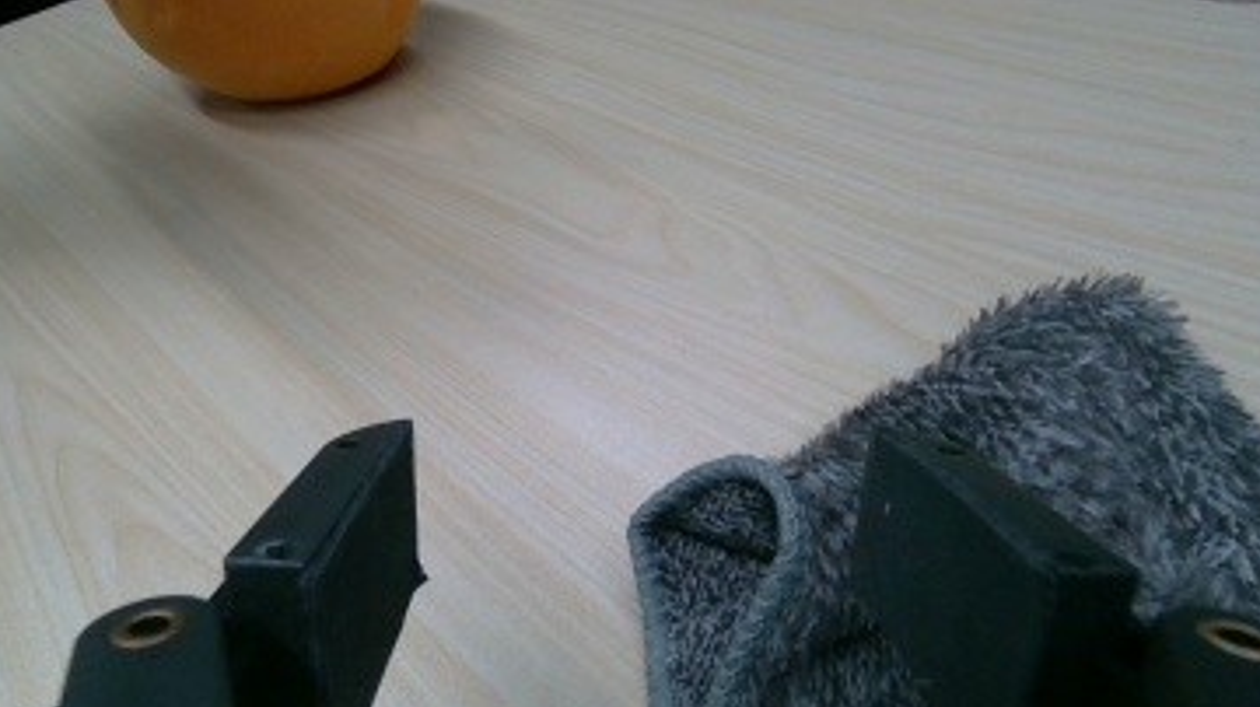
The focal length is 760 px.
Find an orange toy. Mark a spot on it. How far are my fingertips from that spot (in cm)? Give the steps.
Where the fingertips would meet: pixel (622, 460), depth ≈ 11.2 cm
Orange toy: pixel (260, 47), depth ≈ 30.4 cm
Ahead = object depth - fingertip depth = 30.4 - 11.2 = 19.2 cm
Right of the fingertips ≈ -13.0 cm
Down from the fingertips ≈ -15.5 cm
Straight-line distance = sqrt(ahead^2 + right^2 + down^2) = sqrt(19.2^2 + (-13.0)^2 + (-15.5)^2) = 27.9 cm
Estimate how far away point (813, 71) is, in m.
0.305
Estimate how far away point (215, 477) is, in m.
0.199
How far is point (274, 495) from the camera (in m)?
0.193
